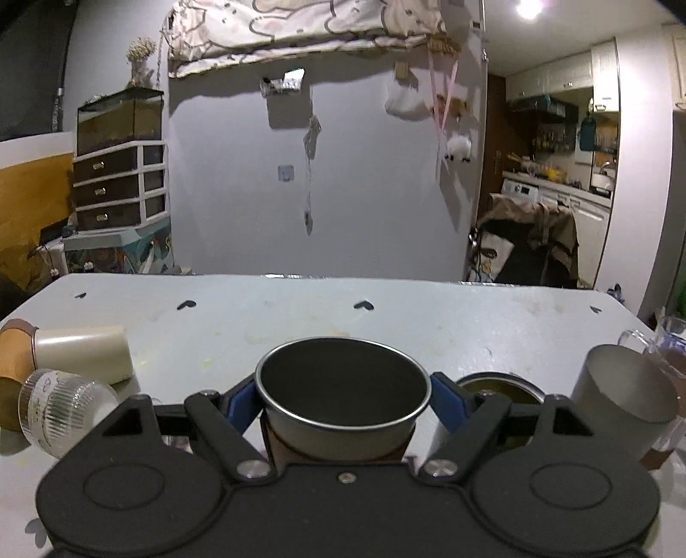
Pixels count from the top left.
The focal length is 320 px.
[INFO] metal cup (x, y): (343, 408)
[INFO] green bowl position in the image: No green bowl in view.
